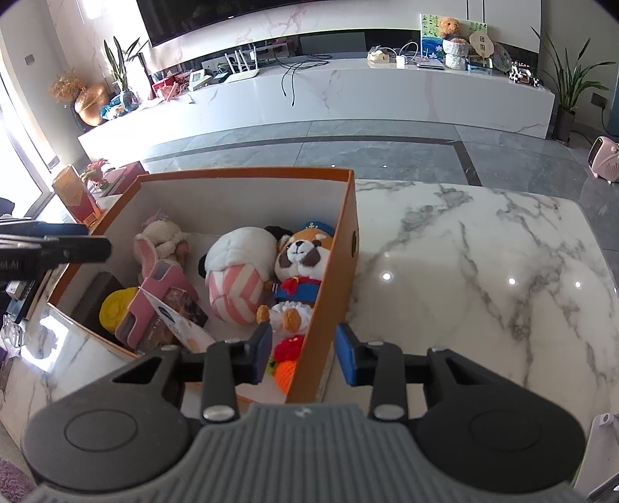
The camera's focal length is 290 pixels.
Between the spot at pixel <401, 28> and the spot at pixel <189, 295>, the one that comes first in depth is the spot at pixel <189, 295>.
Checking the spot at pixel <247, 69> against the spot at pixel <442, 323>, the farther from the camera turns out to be the spot at pixel <247, 69>.
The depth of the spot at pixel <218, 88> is 1.42 m.
